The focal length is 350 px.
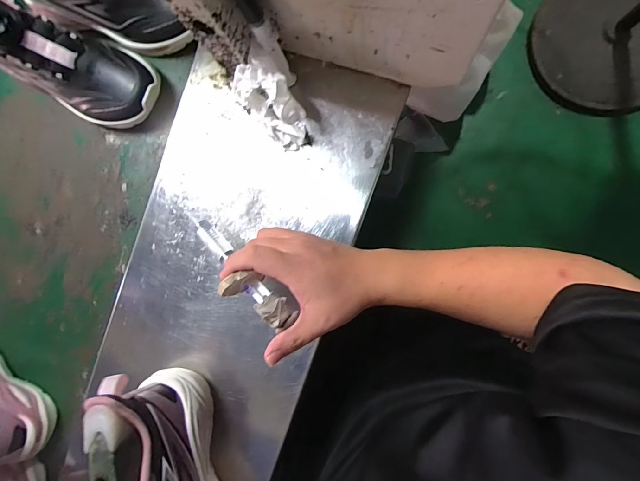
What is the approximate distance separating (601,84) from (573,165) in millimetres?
215

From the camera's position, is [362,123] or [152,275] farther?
[152,275]

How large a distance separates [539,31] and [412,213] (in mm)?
597

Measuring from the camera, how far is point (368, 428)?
363 mm

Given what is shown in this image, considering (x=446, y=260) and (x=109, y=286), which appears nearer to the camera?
(x=446, y=260)

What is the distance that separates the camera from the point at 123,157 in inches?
17.33

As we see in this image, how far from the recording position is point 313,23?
306 mm

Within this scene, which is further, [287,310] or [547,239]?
[547,239]

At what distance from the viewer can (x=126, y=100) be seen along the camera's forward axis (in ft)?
1.300

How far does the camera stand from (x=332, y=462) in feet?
1.174

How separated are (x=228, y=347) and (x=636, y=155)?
3.785 feet

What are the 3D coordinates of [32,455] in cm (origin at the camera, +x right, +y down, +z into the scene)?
(-34.3, 25.6, 42.1)

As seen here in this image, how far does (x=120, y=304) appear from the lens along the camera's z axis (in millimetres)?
405

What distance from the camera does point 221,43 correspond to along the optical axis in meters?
0.311

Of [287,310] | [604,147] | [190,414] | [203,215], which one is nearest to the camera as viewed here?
[287,310]

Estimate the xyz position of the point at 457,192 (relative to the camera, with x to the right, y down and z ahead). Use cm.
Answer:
(40.5, -14.2, 104.4)

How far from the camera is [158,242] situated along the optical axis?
39.9cm

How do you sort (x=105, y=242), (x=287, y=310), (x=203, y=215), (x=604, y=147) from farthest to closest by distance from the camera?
(x=604, y=147), (x=105, y=242), (x=203, y=215), (x=287, y=310)

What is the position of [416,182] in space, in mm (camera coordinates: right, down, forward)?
(281, -170, 1033)

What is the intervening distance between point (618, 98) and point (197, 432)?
121.7cm

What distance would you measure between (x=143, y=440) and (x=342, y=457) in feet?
0.618

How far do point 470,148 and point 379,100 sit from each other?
783mm

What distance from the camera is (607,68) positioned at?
3.048 feet
